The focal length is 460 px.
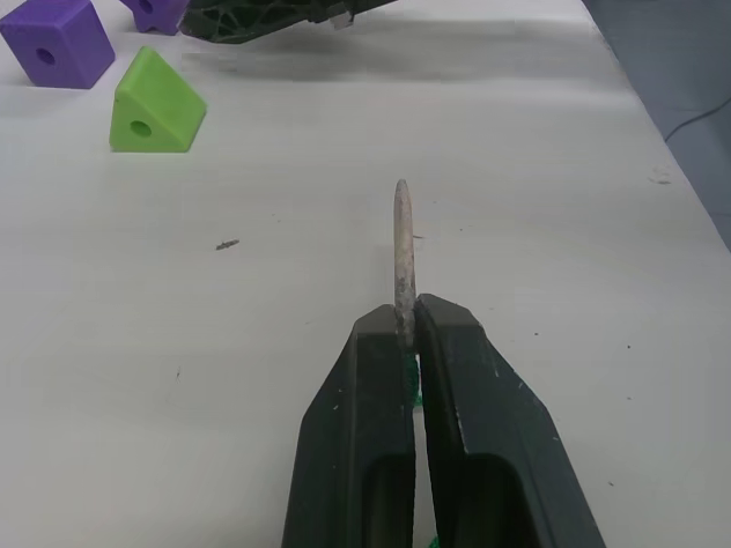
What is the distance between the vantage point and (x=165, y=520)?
0.103 meters

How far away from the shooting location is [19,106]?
0.667 ft

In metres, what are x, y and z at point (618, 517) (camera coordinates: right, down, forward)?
(0.058, 0.056, 0.103)

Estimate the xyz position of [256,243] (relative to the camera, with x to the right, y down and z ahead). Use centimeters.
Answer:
(-3.7, -1.0, 15.3)

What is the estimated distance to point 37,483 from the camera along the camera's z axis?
0.354ft

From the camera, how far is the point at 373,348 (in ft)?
0.246

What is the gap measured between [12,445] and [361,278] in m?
0.102

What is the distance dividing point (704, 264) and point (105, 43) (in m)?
0.269

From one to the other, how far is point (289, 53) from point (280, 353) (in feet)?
0.544

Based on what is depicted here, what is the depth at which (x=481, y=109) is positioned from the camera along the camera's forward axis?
0.197 meters

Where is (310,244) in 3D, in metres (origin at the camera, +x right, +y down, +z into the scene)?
(-0.018, -0.010, 0.152)

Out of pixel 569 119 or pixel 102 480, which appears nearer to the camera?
pixel 102 480

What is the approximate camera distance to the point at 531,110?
0.646 ft

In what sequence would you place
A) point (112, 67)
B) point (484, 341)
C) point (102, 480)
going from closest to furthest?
point (484, 341) < point (102, 480) < point (112, 67)

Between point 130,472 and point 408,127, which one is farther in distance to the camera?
point 408,127

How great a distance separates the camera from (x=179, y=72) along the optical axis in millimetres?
217

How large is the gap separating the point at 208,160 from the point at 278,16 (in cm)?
7.8

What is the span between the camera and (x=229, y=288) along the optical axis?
142 mm

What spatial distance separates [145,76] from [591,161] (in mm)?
174

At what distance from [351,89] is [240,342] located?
0.132 m

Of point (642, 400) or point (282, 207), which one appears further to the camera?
point (282, 207)

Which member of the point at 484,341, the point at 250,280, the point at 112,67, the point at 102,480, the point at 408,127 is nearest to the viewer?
the point at 484,341

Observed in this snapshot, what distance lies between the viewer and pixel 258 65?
0.220 m
